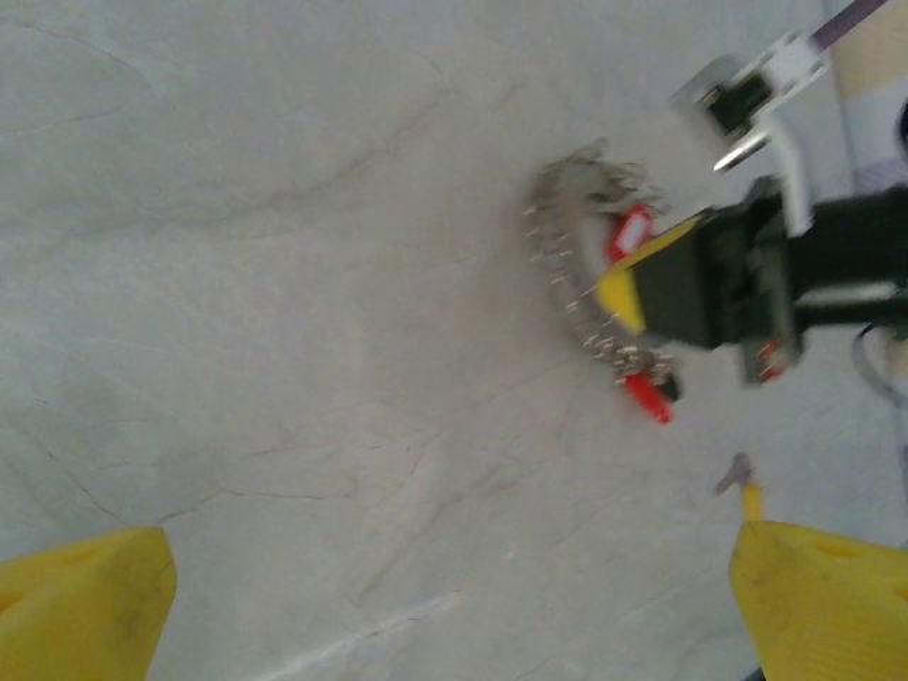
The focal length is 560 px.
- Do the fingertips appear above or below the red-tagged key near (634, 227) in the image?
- below
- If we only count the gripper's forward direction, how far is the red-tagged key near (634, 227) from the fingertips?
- 12.5 in
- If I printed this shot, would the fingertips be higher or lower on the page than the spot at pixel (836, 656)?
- higher
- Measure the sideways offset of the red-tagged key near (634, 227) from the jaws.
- right: 5.2 in
